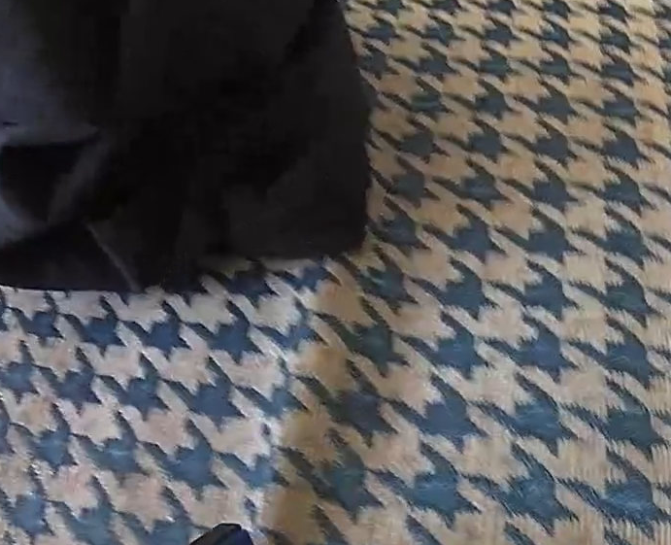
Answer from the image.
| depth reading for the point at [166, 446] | 21.9 cm. |
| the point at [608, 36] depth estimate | 30.4 cm. |
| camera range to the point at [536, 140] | 27.2 cm. |
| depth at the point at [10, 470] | 22.5 cm. |
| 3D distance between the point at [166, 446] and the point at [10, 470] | 6.1 cm. |
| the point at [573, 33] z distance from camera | 30.9 cm. |
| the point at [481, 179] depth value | 26.5 cm. |
